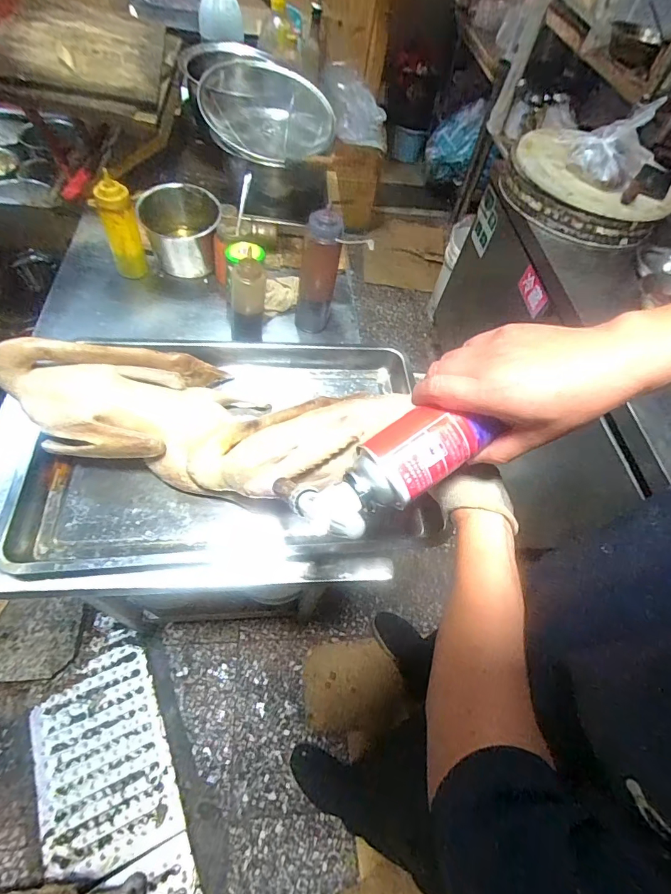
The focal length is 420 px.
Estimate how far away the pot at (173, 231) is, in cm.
86.7
